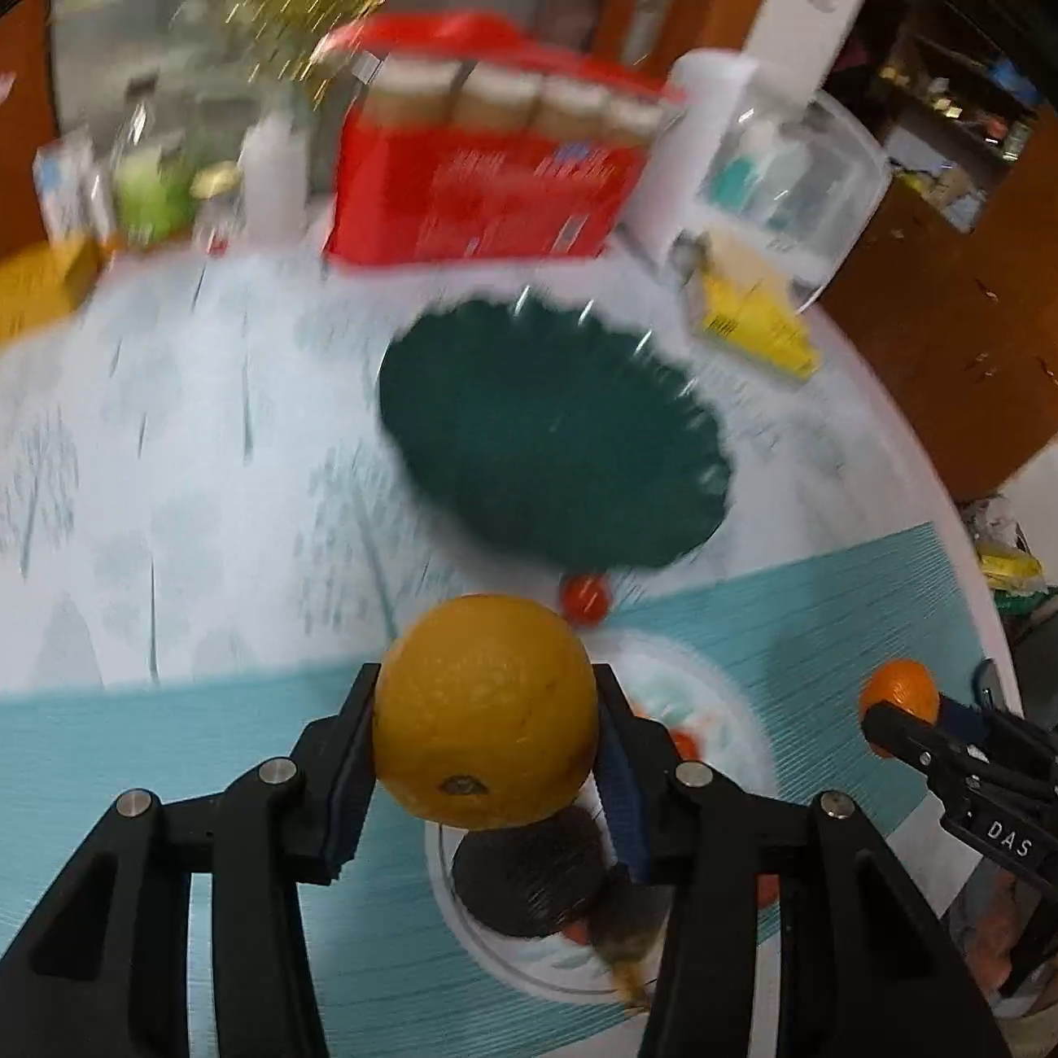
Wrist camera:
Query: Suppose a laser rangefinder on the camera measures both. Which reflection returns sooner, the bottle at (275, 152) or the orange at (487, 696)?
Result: the orange
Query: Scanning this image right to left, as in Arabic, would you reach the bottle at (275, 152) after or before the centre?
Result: after
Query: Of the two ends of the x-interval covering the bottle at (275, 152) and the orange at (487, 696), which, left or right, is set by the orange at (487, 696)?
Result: right
